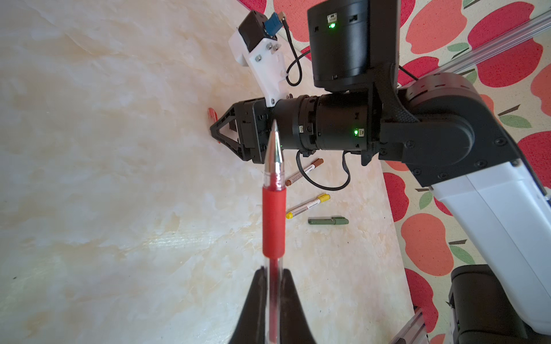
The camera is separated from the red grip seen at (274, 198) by 8.0 centimetres.
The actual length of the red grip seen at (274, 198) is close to 2.8 centimetres.
